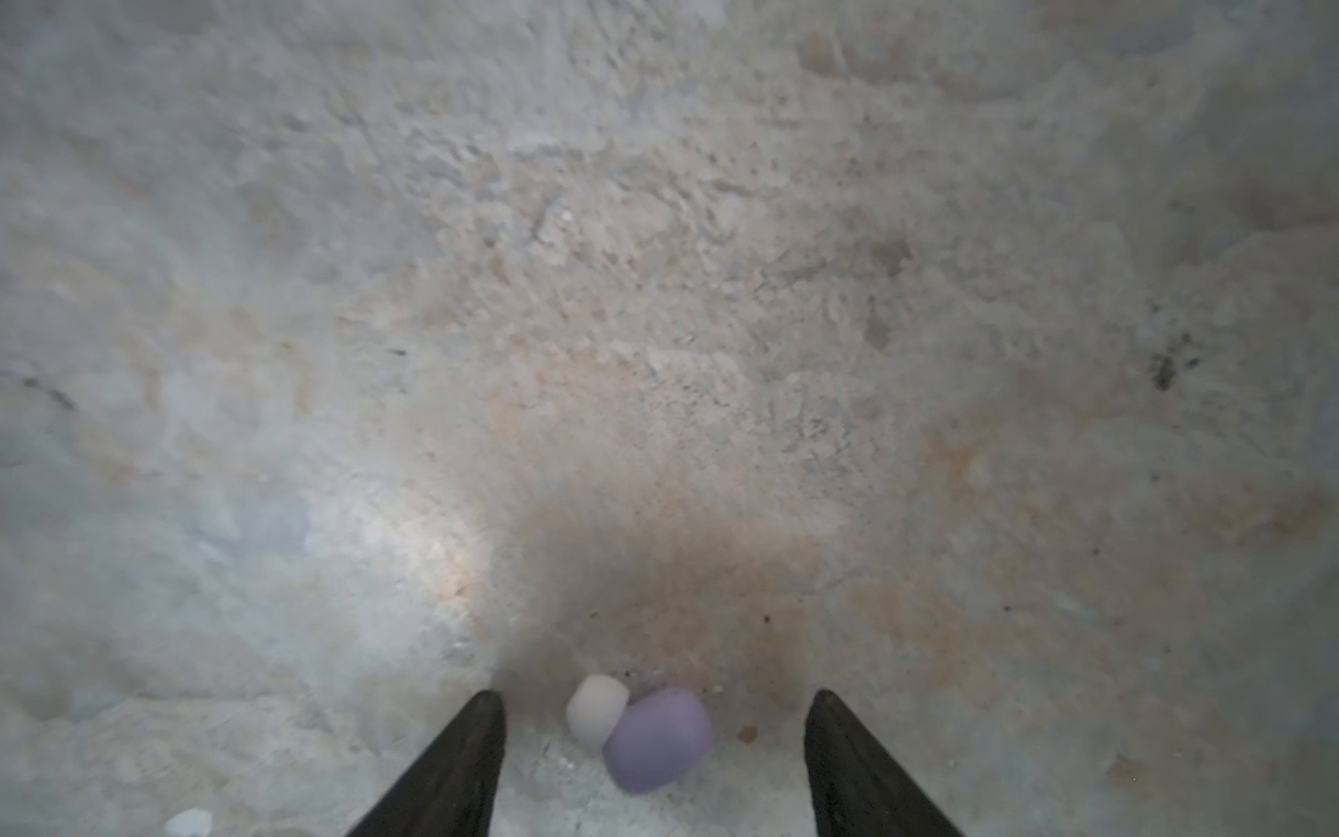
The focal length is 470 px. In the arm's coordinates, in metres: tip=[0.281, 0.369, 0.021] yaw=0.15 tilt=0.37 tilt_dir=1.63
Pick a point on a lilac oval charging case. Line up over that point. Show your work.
Lilac oval charging case: pixel (657, 745)
Spot straight below the gripper: (639, 721)
Gap right in the picture ≈ 0.003 m
Gap up in the picture ≈ 0.002 m
Picture right, in the arm's axes = (cos(yaw), sin(yaw)) = (cos(0.15), sin(0.15)) = (0.989, 0.149)
Picture up, in the arm's axes = (-sin(yaw), cos(yaw)) = (-0.149, 0.989)
Move = gap right · picture right + gap up · picture up = 0.003 · (0.989, 0.149) + 0.002 · (-0.149, 0.989) = (0.003, 0.002) m
Target = tip + move = (0.281, 0.369) + (0.003, 0.002) = (0.284, 0.371) m
Length of the move = √(0.003² + 0.002²) = 0.004 m
Lined up before the move (within 0.02 m)? 0.004 < 0.02, so yes
